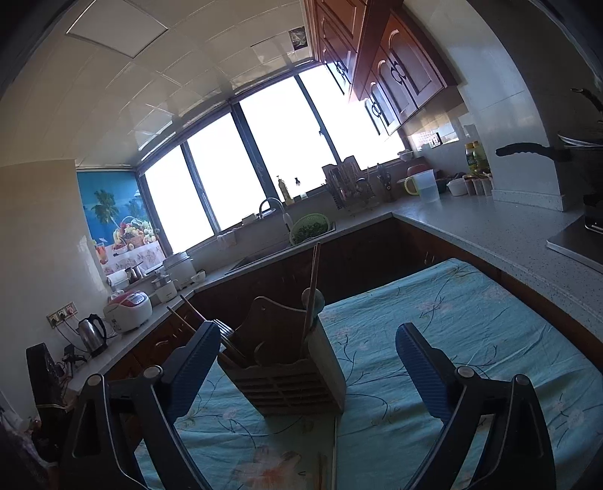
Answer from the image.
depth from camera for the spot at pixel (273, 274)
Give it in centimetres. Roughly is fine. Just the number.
143

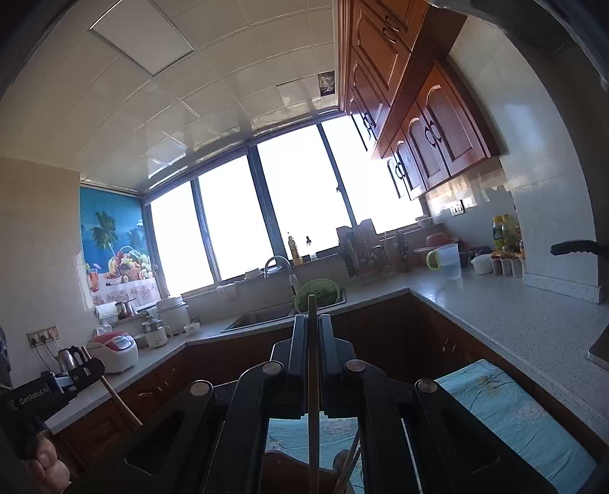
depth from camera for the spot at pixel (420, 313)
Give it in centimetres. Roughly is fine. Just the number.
105

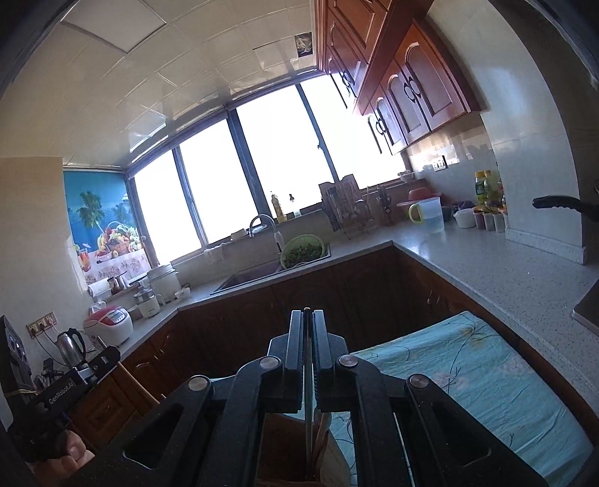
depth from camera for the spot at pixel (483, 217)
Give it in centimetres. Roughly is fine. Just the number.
74

